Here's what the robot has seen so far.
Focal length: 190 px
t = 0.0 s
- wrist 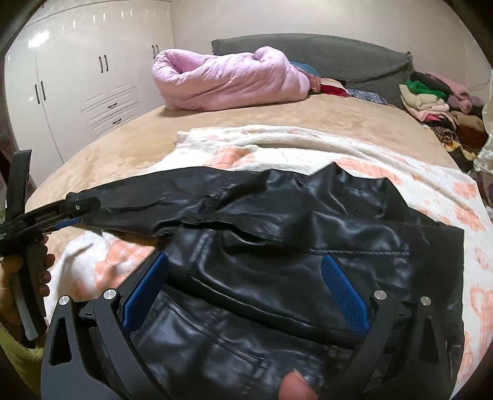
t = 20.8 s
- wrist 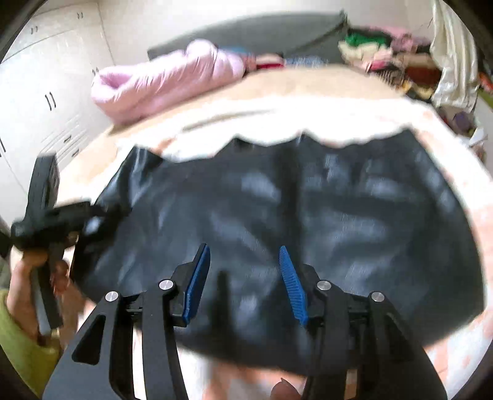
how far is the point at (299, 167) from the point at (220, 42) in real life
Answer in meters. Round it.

2.00

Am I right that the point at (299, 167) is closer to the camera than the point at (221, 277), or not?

no

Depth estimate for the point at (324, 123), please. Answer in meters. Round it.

0.35

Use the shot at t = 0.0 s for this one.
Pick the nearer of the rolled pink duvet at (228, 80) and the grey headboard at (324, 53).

rolled pink duvet

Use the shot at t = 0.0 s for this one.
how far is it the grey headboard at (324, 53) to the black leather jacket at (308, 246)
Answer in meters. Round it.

1.96

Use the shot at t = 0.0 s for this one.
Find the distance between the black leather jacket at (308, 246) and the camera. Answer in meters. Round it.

0.22

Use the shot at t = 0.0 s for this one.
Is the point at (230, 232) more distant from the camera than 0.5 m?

no

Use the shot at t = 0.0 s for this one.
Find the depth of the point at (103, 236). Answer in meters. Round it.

0.27

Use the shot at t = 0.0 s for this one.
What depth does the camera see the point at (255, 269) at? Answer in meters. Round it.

0.20

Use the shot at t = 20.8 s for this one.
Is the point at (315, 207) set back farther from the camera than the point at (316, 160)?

no

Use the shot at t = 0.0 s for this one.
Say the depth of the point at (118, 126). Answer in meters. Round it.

1.68

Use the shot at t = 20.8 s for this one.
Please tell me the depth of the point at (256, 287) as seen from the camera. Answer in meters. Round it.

0.12

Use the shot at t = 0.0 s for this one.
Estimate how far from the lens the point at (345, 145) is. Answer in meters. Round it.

0.43

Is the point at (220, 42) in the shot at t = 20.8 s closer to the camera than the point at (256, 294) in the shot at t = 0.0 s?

no

